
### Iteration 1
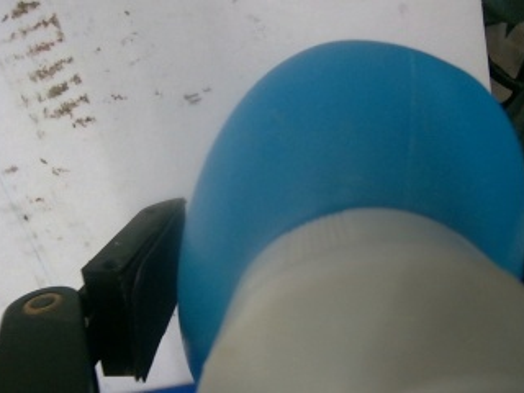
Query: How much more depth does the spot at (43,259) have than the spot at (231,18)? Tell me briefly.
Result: Roughly 5.0 cm.
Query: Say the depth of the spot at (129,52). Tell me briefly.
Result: The depth is 20.2 cm.

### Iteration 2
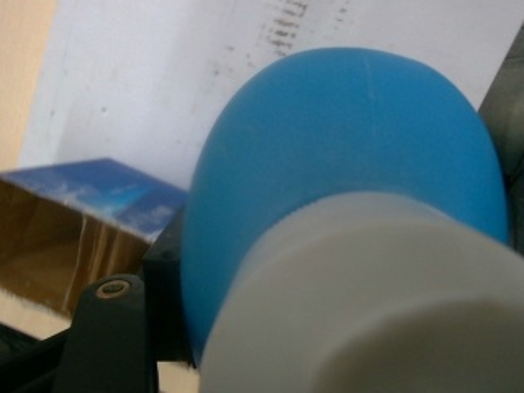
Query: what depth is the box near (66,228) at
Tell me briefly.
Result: 42.8 cm.
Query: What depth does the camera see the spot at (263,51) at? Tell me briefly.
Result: About 40.8 cm.
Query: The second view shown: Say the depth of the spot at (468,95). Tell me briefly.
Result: Depth: 39.1 cm.
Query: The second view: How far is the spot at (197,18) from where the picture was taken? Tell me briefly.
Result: It's roughly 41.1 cm from the lens.
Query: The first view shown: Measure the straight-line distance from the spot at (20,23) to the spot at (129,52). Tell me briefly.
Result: The distance is about 6.3 cm.
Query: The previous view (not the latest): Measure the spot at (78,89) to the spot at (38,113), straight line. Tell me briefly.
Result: Around 3.0 cm.
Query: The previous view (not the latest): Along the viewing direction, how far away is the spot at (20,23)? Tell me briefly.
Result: Somewhere near 20.3 cm.
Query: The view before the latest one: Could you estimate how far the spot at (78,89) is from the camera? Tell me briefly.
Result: The depth is 21.0 cm.
